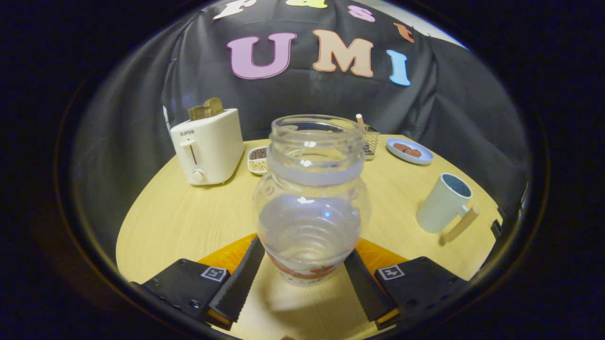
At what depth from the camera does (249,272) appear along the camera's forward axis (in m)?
0.087

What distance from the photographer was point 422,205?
9.05 inches

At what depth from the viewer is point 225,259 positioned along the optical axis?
8.6 cm

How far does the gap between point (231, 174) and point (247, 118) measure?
1.415 ft

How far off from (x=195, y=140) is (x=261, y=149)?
223 mm

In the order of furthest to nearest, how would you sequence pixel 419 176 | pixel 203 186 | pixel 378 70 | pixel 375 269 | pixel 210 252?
pixel 378 70
pixel 419 176
pixel 203 186
pixel 210 252
pixel 375 269

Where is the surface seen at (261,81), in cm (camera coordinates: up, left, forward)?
(47.5, 19.7, 53.4)

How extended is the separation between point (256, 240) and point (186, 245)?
0.540 feet

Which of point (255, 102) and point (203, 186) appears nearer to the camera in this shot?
point (203, 186)

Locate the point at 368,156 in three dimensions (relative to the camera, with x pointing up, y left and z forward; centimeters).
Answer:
(6.8, -19.1, 44.1)

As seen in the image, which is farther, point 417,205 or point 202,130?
point 417,205

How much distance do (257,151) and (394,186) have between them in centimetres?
38.9

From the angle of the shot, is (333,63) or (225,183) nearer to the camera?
(225,183)

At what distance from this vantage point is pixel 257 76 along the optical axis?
51.3 centimetres

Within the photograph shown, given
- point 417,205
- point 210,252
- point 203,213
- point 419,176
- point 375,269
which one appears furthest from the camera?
point 419,176

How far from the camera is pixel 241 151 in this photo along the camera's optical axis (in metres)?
0.428

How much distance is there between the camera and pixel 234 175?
357 mm

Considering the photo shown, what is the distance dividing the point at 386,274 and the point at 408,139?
2.796ft

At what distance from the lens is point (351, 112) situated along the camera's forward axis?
71.5 cm

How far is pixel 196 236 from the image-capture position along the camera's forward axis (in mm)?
187

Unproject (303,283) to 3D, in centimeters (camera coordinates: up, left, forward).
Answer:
(-12.7, 0.3, 12.3)

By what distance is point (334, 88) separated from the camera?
24.41 inches

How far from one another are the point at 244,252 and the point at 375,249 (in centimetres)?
10.5
